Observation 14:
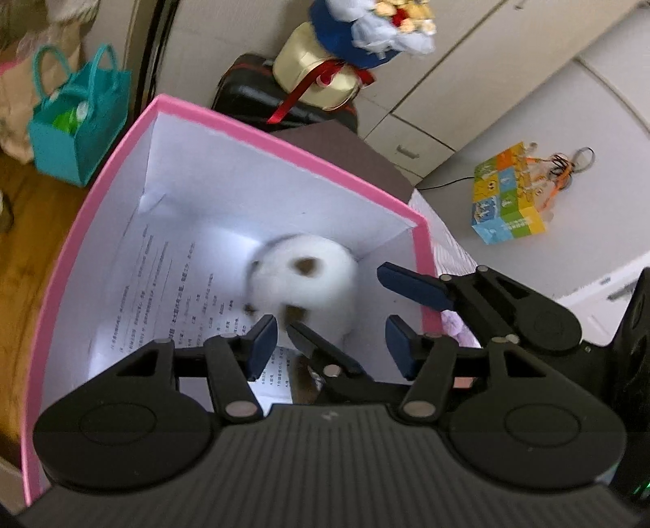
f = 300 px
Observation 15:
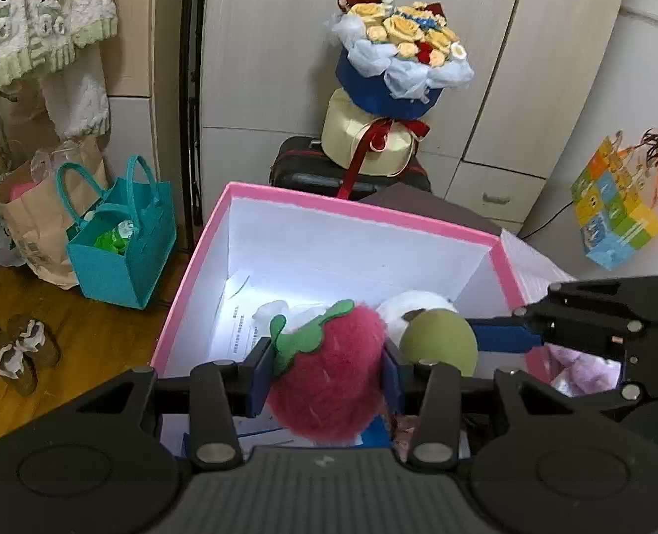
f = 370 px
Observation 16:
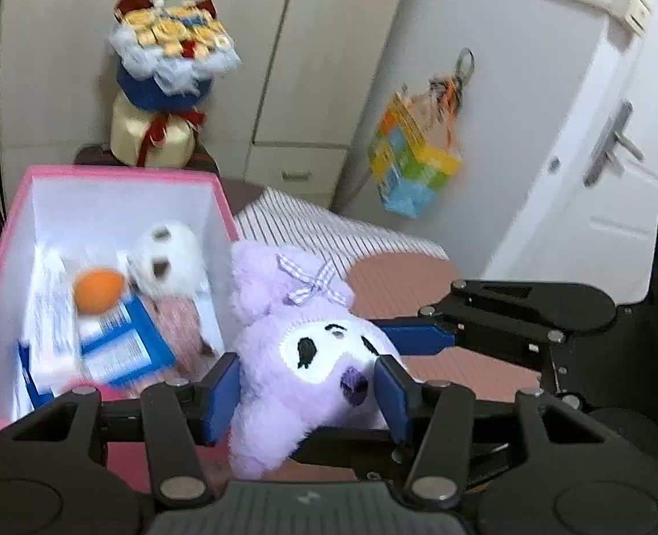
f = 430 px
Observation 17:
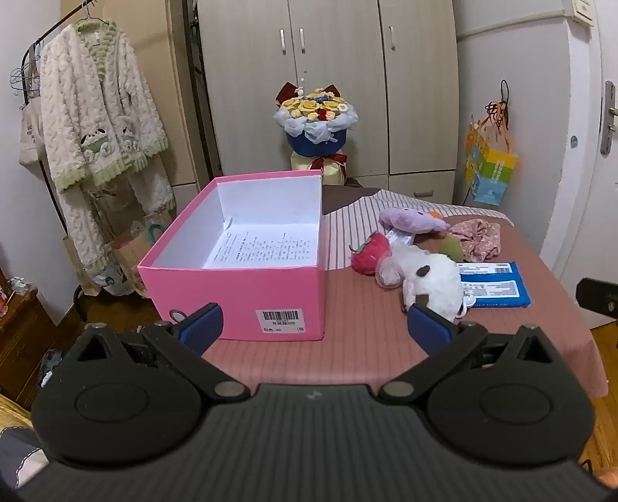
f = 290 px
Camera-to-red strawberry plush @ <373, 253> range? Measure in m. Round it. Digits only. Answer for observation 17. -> 0.40
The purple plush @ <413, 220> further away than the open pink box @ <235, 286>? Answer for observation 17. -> Yes.
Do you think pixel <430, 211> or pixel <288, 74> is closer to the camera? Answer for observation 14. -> pixel <430, 211>
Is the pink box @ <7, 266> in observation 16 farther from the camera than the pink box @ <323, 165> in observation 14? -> Yes.
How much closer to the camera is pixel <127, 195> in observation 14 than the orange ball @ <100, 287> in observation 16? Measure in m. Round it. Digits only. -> 0.17
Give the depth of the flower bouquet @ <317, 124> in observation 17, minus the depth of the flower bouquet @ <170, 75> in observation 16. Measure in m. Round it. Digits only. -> 0.15
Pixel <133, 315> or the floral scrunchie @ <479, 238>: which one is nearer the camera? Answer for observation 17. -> floral scrunchie @ <479, 238>
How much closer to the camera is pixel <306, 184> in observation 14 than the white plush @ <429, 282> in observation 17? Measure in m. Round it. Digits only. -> 0.11
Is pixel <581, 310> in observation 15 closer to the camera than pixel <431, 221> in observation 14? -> Yes.
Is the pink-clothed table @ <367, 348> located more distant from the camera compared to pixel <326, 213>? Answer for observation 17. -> No.
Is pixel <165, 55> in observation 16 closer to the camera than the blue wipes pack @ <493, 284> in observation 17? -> No.
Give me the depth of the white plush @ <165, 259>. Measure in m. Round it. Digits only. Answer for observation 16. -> 0.39
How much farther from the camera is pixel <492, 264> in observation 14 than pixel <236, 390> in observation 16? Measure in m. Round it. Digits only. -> 0.70
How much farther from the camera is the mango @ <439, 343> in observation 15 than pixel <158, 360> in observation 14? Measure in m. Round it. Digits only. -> 0.08
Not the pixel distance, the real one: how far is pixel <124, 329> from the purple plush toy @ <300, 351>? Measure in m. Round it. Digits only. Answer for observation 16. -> 0.25
